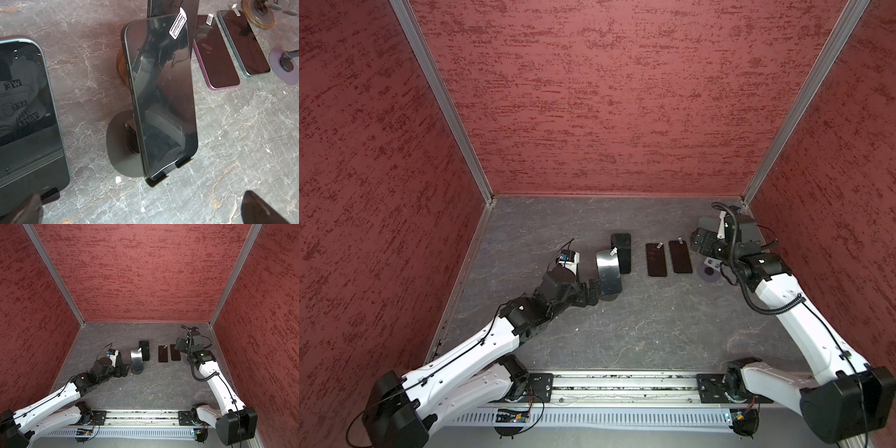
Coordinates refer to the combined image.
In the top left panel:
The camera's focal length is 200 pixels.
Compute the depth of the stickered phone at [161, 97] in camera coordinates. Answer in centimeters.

19.2 centimeters

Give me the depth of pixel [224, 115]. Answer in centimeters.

34.4 centimeters

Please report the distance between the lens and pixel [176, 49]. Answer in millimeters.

190 millimeters

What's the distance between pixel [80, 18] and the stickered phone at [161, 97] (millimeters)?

202 millimeters

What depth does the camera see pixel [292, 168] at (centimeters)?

36.2 centimeters

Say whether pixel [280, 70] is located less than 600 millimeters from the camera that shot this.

yes

